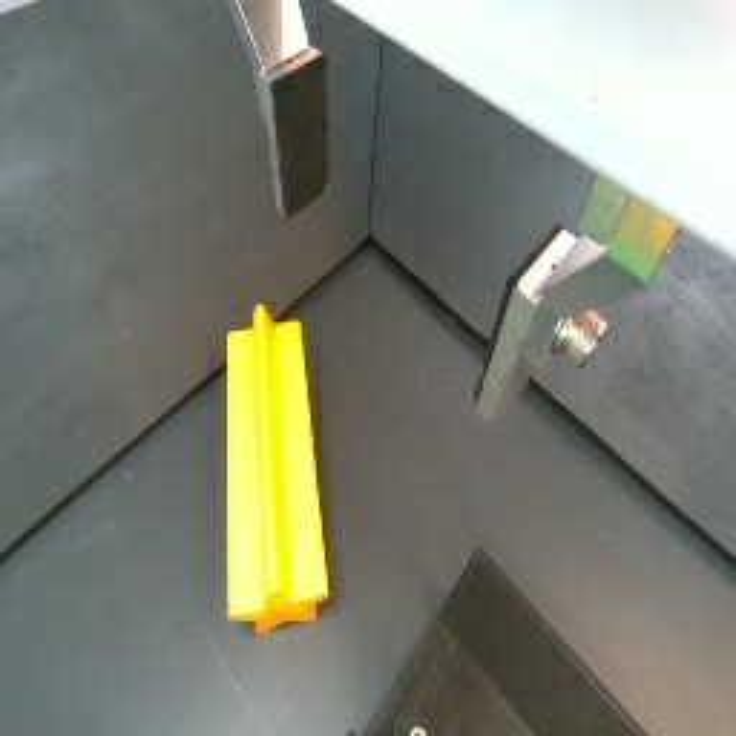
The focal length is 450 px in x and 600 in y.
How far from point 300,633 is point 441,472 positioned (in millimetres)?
120

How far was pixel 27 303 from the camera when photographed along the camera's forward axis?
278 millimetres

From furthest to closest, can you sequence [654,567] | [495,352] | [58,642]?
1. [654,567]
2. [58,642]
3. [495,352]

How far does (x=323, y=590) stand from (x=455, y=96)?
0.302 metres

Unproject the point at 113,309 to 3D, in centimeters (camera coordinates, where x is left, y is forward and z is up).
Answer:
(16.6, 30.2, 3.2)

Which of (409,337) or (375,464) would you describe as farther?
(409,337)

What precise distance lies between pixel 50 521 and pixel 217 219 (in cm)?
19.1

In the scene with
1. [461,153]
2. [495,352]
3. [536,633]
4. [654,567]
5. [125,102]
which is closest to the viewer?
[495,352]

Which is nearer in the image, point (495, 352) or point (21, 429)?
point (495, 352)

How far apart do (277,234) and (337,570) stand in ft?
0.657

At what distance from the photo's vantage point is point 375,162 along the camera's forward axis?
0.404 m

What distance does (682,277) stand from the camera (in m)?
0.289

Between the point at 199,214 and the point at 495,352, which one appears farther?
the point at 199,214

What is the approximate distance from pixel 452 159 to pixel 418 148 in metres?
0.033

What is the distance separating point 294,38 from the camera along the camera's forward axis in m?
0.150

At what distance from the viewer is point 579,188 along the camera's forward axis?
12.61 inches

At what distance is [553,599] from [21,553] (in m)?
0.333

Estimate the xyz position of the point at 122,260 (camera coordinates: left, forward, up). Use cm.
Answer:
(16.1, 30.4, 5.7)

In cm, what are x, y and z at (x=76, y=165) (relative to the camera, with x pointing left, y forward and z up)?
(18.3, 28.8, 10.0)

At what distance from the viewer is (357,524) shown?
29.3 cm

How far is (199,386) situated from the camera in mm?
342

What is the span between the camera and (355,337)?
36.5 cm

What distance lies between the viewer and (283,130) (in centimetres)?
15.7
